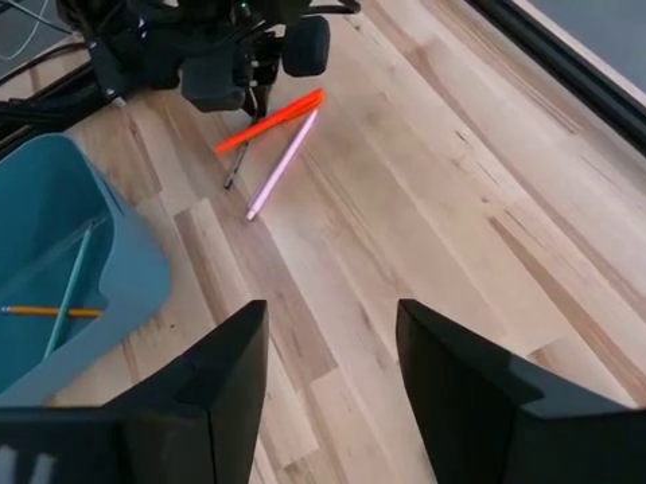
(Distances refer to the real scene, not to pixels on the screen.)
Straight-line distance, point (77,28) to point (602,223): 59.5 cm.
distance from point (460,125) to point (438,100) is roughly 4.0 cm
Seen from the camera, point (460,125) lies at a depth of 44.8 cm.
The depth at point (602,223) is 38.3 cm.
